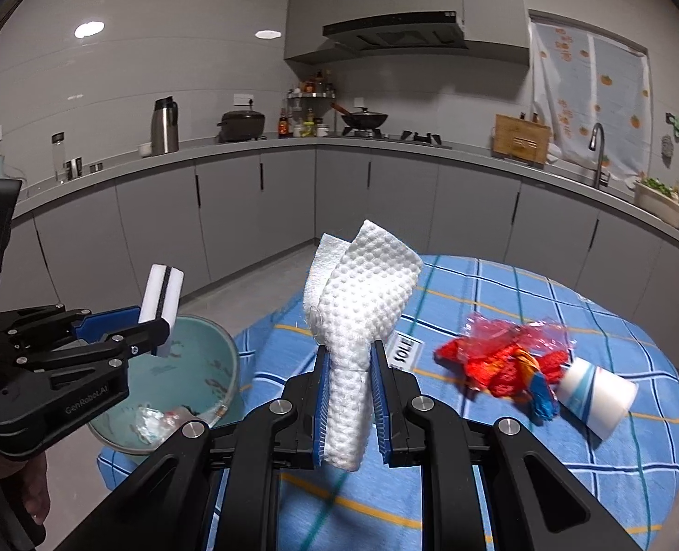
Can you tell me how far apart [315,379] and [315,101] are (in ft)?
8.204

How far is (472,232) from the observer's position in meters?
1.348

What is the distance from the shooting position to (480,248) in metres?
1.355

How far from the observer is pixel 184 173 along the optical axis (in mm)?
1098

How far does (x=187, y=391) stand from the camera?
400mm

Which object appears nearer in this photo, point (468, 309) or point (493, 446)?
point (493, 446)

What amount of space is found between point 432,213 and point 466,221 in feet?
0.623

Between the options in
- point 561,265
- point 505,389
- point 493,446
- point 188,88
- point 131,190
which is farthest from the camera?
point 188,88

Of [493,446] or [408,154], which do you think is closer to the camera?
[493,446]

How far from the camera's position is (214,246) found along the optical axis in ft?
4.544

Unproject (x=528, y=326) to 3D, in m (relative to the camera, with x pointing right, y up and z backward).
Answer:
(0.191, -0.051, -0.241)

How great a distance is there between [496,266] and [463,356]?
0.323 metres

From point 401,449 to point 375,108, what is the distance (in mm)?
2298

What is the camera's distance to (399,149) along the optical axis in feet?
4.580

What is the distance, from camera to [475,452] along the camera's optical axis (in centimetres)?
6.0

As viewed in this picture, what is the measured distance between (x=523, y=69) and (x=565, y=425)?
201.3cm

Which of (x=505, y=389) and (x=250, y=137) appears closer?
(x=505, y=389)

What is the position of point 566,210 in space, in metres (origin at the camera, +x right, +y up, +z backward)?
(1.049, 0.309, -0.998)

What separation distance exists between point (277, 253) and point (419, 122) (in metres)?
1.353

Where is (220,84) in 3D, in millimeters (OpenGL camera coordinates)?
(-820, 1312, -1521)

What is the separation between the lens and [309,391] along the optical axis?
0.278ft

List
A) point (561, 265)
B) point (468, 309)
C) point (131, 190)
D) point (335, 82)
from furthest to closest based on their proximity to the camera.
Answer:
1. point (335, 82)
2. point (561, 265)
3. point (131, 190)
4. point (468, 309)

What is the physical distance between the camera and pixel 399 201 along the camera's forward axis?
1538 millimetres
